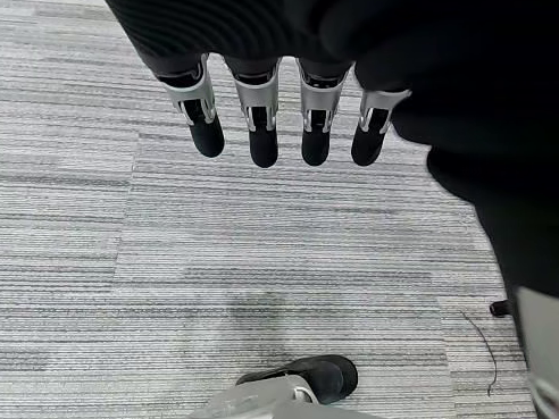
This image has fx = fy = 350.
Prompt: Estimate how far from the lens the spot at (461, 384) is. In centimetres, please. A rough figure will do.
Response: It's roughly 55 cm from the lens.

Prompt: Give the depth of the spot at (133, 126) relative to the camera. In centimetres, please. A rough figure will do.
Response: Looks like 67 cm.

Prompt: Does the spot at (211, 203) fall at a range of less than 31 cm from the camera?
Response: no

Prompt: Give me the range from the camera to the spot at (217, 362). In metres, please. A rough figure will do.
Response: It's about 0.53 m away.

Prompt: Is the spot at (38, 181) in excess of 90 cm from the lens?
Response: no

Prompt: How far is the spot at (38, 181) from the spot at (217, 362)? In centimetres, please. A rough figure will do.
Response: I'd say 43 cm.

